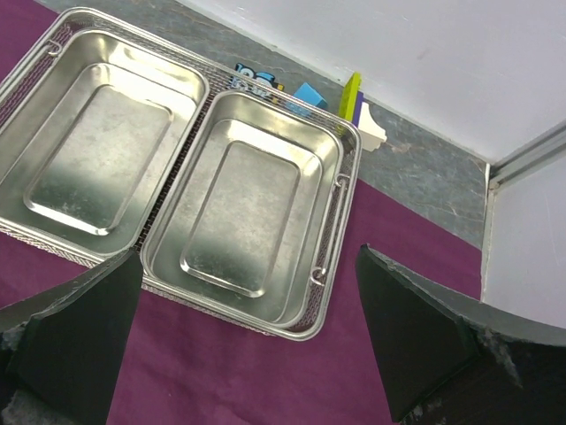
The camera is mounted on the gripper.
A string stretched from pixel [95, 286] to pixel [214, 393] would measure 288 mm.
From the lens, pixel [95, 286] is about 102 mm away.
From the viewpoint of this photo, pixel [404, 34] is 500 mm away.
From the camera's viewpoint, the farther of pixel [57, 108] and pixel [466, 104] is pixel [466, 104].
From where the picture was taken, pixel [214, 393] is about 349 mm away.
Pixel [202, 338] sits 365 mm from the camera.
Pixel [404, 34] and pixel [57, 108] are 430 mm apart.
